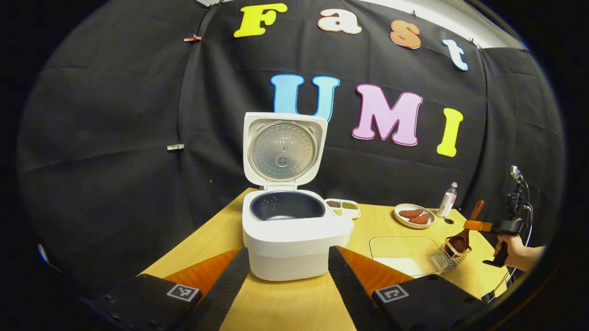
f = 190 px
* **depth to the spot at pixel (167, 120) (centimetres):** 75.5
* **the spot at pixel (313, 174) camera range (centimetres):** 58.7
* **the spot at pixel (313, 174) ↔ the spot at pixel (389, 182) distance (centimetres):** 46.9
* **viewer distance to the spot at pixel (299, 137) (centimetres):** 51.5
* **lens-to-spot at pixel (128, 157) distance (centimetres):** 54.8
* **depth of the spot at pixel (403, 49) (centimetres):** 66.9
* **distance camera to the spot at pixel (349, 71) (centimetres):** 77.1
